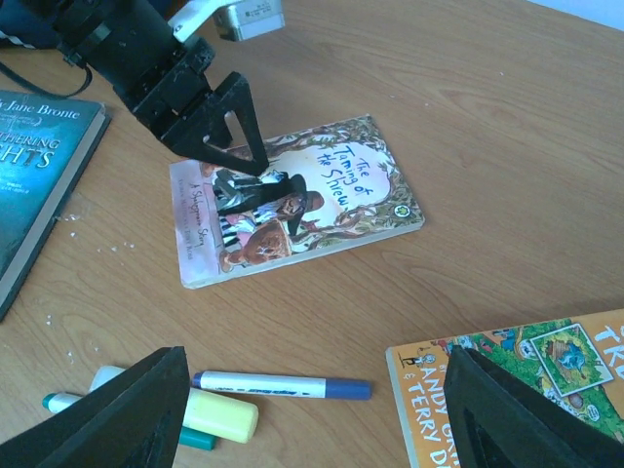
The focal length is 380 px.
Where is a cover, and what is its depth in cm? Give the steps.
Position in the image: (332, 192)
Endpoints: (176, 227), (400, 170)
Size in the image = √((400 - 176)² + (227 - 170)²) = 231 px
Actual size ≈ 20.1 cm
Distance = focal length × actual size / size in the image = 380 × 20.1 / 231 = 33.1 cm
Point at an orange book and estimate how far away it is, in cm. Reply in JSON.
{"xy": [568, 358], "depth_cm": 25.2}
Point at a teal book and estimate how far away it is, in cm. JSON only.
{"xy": [51, 136], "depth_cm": 35.0}
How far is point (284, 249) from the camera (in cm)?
30.5
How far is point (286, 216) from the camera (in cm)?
31.9
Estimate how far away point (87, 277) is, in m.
0.311
